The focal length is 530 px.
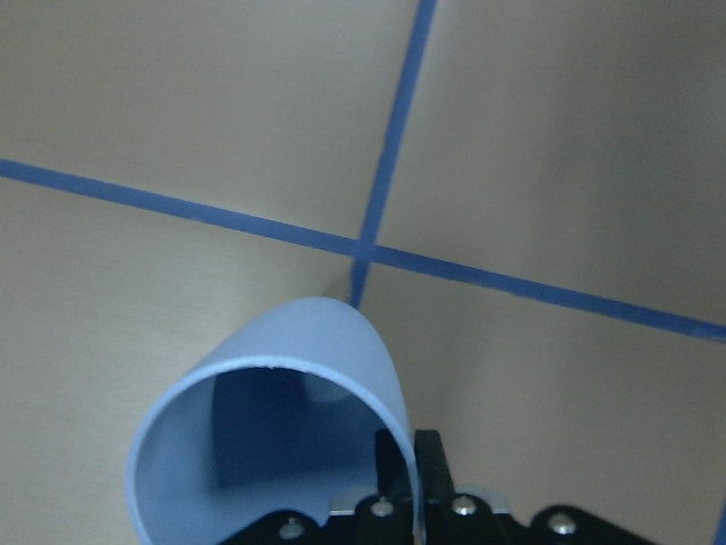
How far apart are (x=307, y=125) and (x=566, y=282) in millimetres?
169

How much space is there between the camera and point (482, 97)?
0.293 m

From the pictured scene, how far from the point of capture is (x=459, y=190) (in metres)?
0.294

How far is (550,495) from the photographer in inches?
11.80

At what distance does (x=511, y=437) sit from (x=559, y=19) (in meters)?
0.236

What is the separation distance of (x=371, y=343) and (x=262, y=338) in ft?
0.198

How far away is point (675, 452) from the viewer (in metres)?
0.300

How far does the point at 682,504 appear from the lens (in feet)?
0.987

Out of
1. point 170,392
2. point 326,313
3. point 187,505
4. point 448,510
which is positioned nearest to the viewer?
point 448,510

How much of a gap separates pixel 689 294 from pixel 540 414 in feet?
0.355

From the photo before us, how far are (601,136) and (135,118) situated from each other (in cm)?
26.0

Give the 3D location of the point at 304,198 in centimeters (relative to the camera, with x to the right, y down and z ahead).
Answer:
(-3.4, -4.3, 29.4)

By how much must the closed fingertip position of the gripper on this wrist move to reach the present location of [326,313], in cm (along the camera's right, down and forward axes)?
(-2.8, -4.2, 4.3)

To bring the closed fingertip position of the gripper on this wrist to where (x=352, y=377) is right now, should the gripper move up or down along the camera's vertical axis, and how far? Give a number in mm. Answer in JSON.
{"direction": "up", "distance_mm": 30}

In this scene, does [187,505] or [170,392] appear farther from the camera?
[187,505]

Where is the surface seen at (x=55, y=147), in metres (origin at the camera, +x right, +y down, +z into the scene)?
(-0.174, -0.071, 0.293)

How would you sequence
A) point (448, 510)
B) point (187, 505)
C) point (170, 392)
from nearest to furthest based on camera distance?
point (448, 510), point (170, 392), point (187, 505)

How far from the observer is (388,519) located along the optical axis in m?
0.109

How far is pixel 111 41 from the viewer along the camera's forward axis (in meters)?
0.290

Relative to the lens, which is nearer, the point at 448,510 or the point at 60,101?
the point at 448,510

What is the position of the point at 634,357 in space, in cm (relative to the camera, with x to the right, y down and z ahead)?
(15.2, 4.7, 29.8)

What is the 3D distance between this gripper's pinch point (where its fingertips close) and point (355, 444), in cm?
5.5

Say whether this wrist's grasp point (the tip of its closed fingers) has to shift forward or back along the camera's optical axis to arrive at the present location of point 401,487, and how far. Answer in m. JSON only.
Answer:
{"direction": "back", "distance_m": 0.035}

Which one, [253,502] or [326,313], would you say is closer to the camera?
[253,502]

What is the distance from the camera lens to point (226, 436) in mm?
198

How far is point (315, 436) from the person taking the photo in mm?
223
